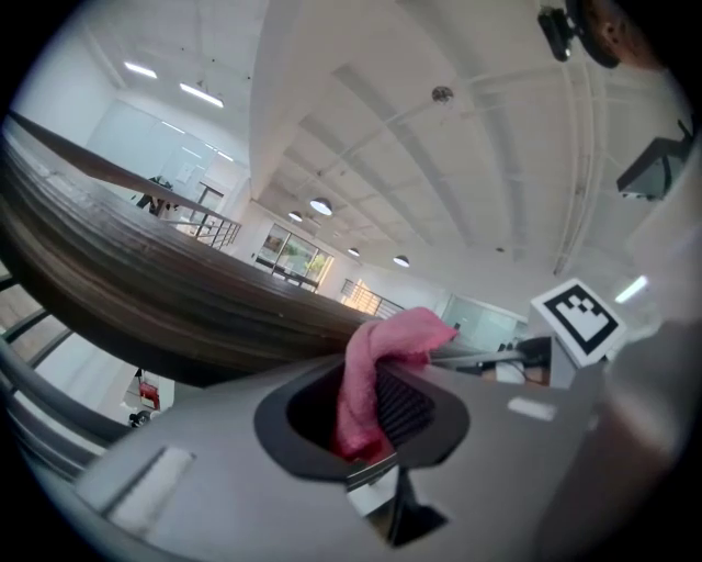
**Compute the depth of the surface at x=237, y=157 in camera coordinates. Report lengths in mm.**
3043

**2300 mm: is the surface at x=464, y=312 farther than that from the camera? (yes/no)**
yes

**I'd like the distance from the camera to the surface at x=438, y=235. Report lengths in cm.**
516.7

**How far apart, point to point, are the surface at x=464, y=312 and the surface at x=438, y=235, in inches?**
121.9

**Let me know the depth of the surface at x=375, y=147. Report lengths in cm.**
295.1

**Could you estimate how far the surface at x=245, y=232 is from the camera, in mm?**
5983

